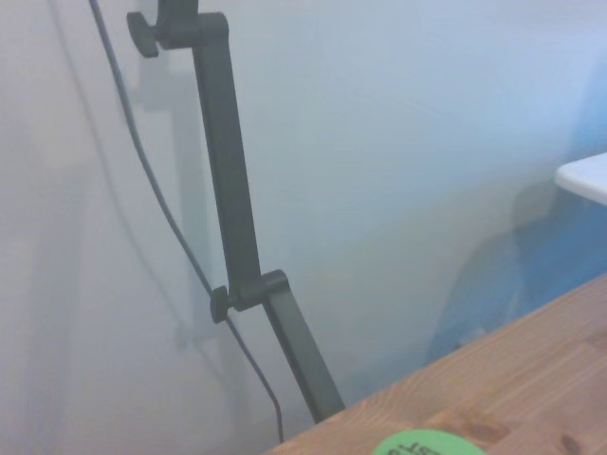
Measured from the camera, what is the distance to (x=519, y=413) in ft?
1.496

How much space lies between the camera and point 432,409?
0.455 m

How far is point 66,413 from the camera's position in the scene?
683 mm

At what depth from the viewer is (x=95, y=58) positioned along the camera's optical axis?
0.543 metres

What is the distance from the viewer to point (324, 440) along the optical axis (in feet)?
1.388

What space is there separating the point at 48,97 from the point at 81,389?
33.9cm

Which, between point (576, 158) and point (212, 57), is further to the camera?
point (576, 158)

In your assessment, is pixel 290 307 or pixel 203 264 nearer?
pixel 290 307

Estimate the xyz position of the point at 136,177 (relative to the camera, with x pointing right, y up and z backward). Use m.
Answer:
(-0.173, 0.055, -0.612)

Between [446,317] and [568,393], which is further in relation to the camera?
[446,317]

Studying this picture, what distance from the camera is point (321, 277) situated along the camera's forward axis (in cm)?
84.9

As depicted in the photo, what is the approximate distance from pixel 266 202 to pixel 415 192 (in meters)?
0.267

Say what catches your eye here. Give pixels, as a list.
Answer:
- cap (426, 444)

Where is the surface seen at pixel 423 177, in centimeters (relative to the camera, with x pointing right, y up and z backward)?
(18.4, 8.0, -88.3)

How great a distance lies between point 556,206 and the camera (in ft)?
3.737

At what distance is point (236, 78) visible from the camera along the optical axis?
0.634 metres

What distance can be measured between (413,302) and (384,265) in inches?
4.98

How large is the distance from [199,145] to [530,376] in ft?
1.308
